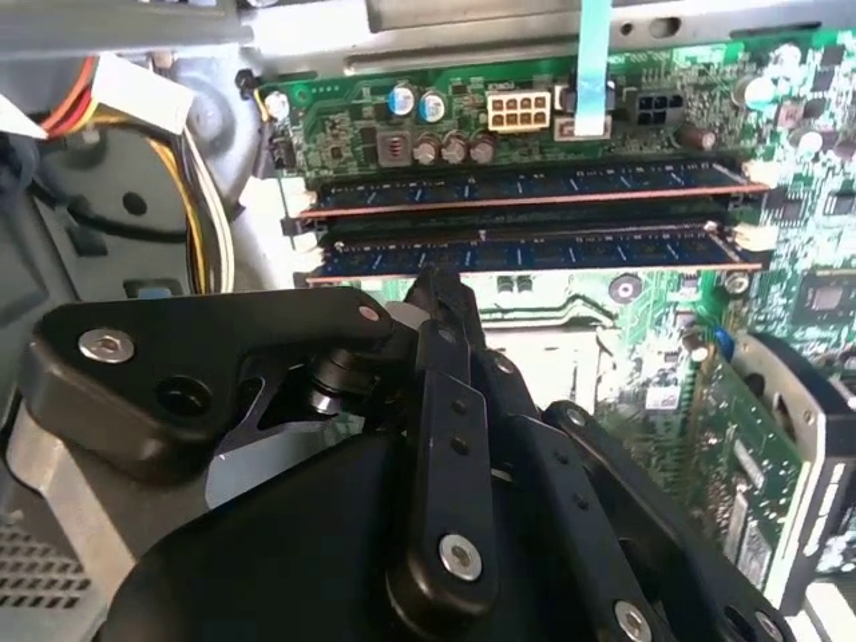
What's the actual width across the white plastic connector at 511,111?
1.1 centimetres
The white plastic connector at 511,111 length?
1.9 centimetres
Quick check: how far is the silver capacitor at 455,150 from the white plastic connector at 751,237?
9.7 centimetres
